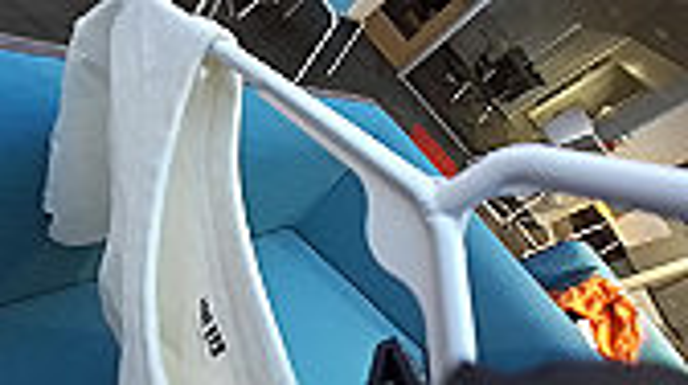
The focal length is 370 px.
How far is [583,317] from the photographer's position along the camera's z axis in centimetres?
144.8

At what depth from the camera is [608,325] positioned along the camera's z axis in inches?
56.71

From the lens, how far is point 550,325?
3.021ft

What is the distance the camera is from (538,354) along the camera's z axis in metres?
0.936

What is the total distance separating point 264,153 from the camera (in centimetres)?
60.8

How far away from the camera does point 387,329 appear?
3.159 feet

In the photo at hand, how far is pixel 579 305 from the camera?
1454mm

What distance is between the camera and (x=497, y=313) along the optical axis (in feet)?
2.958

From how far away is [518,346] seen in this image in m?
0.937
